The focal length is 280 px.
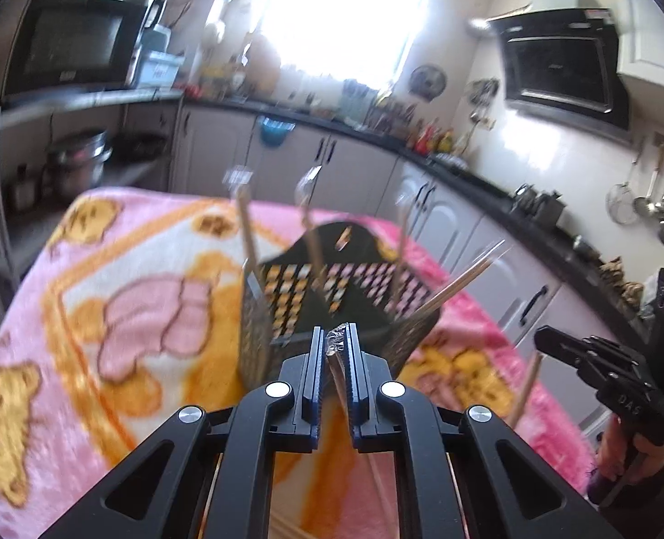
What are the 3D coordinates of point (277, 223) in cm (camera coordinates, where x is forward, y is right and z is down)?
(56.1, -11.2, -9.5)

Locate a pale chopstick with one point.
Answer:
[529, 385]

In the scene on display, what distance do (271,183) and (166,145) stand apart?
0.637 meters

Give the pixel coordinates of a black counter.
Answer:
(467,176)

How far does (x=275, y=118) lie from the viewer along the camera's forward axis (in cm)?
128.3

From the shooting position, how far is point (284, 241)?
506mm

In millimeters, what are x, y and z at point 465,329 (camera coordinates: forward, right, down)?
(422, 221, 99)

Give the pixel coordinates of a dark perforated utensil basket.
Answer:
[330,294]

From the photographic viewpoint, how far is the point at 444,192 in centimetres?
106.9

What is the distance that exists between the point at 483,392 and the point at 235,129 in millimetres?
1513

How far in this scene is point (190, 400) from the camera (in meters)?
0.212

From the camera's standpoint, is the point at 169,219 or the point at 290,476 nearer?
the point at 290,476

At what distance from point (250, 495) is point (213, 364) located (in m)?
0.241

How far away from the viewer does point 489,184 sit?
1.113 metres

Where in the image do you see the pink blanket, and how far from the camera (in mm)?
(125, 299), 272 mm

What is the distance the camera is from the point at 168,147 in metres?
1.229

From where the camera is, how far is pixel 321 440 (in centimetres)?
22.3

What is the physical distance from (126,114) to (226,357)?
5.287ft

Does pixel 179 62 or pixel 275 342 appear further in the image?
pixel 179 62

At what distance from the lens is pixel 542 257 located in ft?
1.868

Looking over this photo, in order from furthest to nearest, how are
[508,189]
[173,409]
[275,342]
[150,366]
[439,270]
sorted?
1. [508,189]
2. [439,270]
3. [150,366]
4. [173,409]
5. [275,342]
